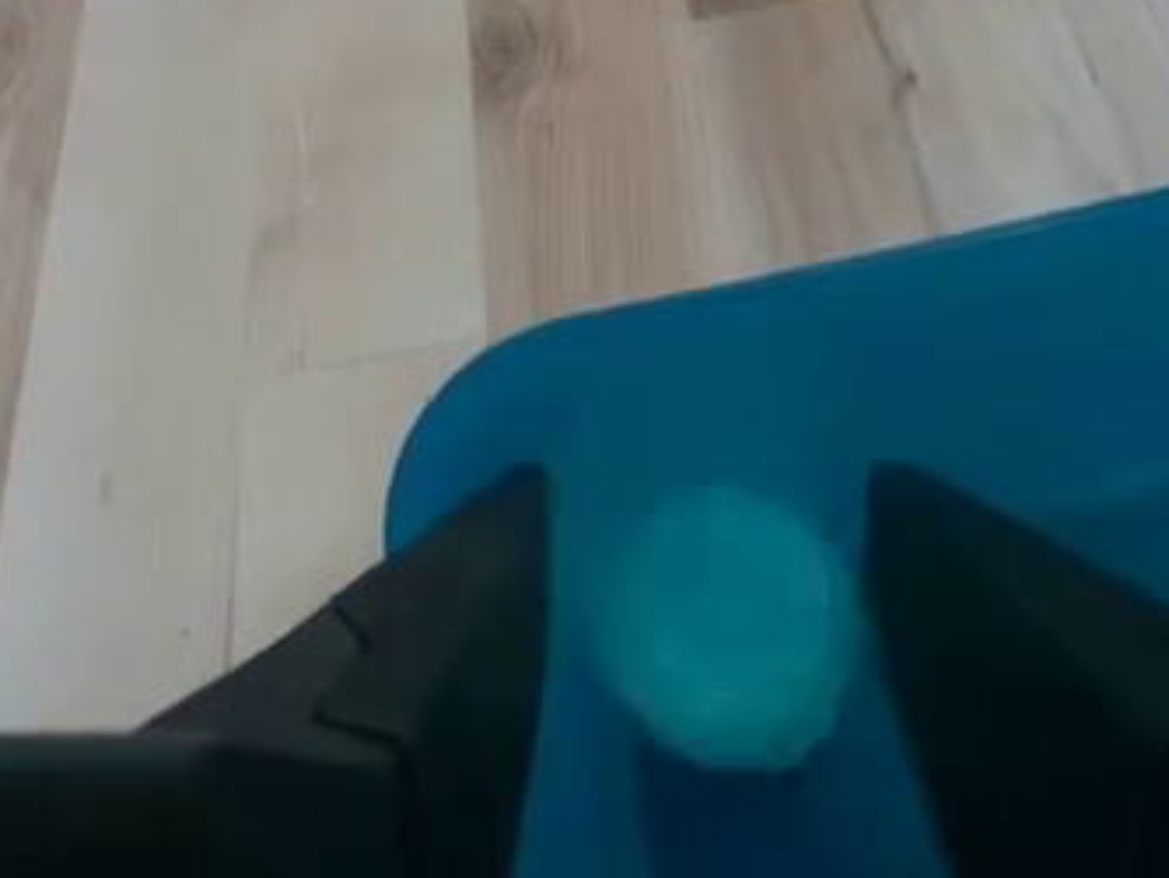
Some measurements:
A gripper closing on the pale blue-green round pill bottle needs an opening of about 0.022 m.
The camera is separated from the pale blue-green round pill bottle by 0.098 m.
